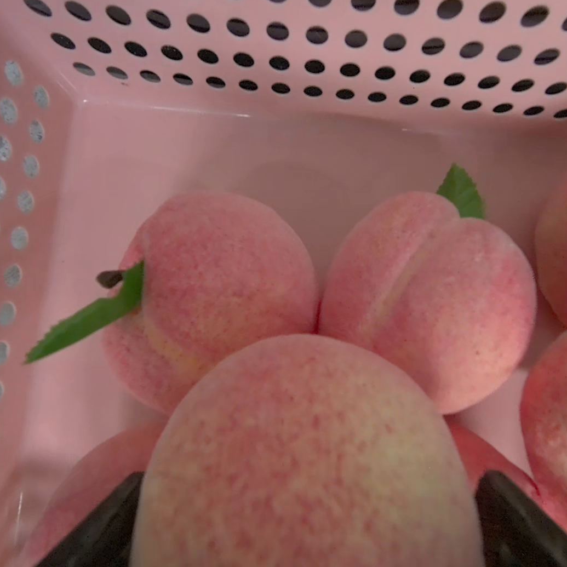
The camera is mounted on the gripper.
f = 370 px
What direction, left or right, puts the gripper in line with the green leaf seen at (x=106, y=310)? Reply in plain English. In the photo, the green leaf seen at (x=106, y=310) is found to the left of the gripper.
Tell me the along-axis distance from the gripper's tips to the green leaf seen at (x=106, y=310). [m] Reply in plain English. The green leaf seen at (x=106, y=310) lies ahead of the gripper tips, along the gripper axis, by 0.025 m.
In image space from the wrist cam, does the gripper go up or down toward the green leaf seen at (x=106, y=310)? Reply in plain English. Seen from the hand camera, aiming at the green leaf seen at (x=106, y=310) calls for a shift up.
